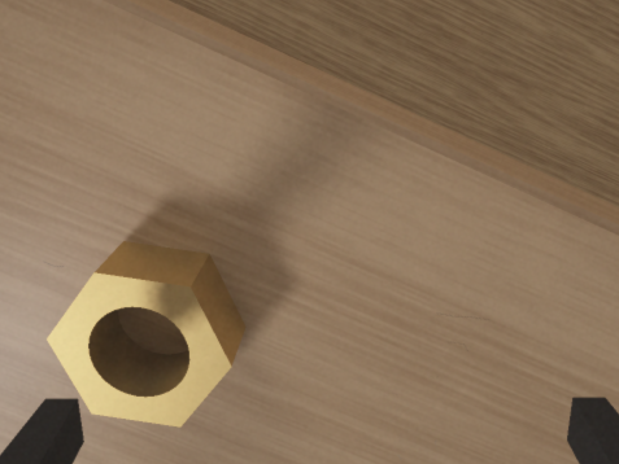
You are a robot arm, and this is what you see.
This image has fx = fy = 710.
(1) Work out how far the nut at pixel (131, 367) is from the camera's viewpoint.
Solution: 182 mm
(2) The point at (572, 318): more than 70 mm from the lens or not? Reply YES or NO.
Solution: YES
(3) Guess how far the point at (470, 193) is from the lens.
Solution: 169 mm
(4) How much distance lies between the point at (217, 232) and the nut at pixel (131, 367), point to point?
Solution: 41 mm
(5) Compute the depth of the point at (279, 249) in camera coordinates.
Solution: 178 mm
(6) Out of the point at (40, 51) and the point at (562, 442), which one is the farther away?
Solution: the point at (562, 442)
(7) distance from the point at (258, 217) to the point at (562, 442)?
Solution: 103 mm
(8) Please verify whether the lens is less than 300 mm from the point at (258, 217). Reply YES or NO.
Solution: YES
